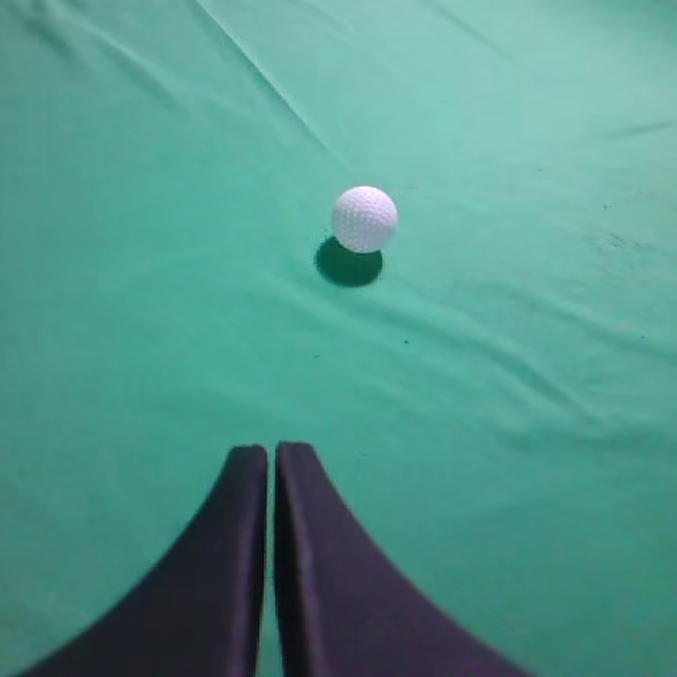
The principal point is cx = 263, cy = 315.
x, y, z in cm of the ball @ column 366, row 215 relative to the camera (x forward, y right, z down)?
(40.5, 6.0, -5.8)
